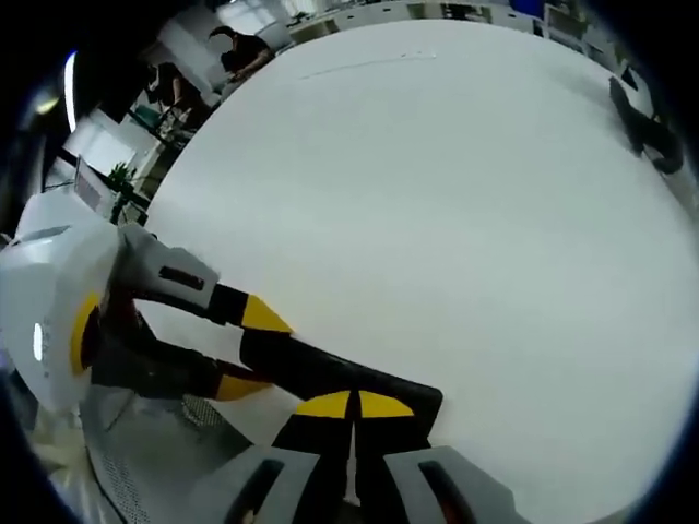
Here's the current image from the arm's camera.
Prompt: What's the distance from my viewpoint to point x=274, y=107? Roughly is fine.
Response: From where the picture was taken, point x=274, y=107 is about 13 in away.

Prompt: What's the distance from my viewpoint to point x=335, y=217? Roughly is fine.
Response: From where the picture was taken, point x=335, y=217 is about 7 in away.

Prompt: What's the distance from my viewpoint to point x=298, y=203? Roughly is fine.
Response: From where the picture was taken, point x=298, y=203 is about 8 in away.

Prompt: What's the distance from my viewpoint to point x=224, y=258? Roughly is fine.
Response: From where the picture was taken, point x=224, y=258 is about 9 in away.

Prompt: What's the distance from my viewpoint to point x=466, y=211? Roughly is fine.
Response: From where the picture was taken, point x=466, y=211 is about 6 in away.

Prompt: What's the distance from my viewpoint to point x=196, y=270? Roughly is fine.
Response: From where the picture was taken, point x=196, y=270 is about 4 in away.

